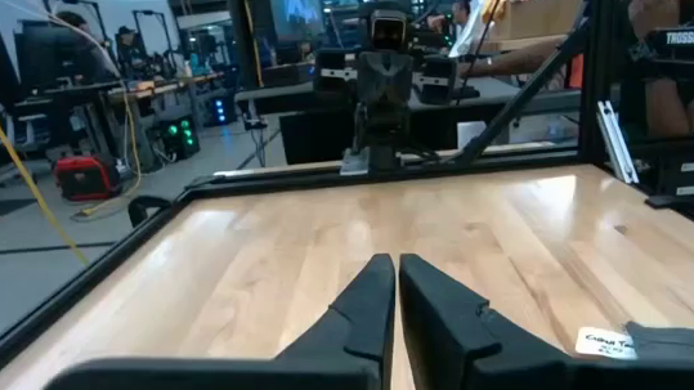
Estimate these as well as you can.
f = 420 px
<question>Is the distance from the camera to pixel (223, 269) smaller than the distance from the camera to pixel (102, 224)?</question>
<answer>yes</answer>
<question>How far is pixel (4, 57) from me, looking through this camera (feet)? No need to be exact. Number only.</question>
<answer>14</answer>
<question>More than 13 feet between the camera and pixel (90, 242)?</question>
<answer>no</answer>
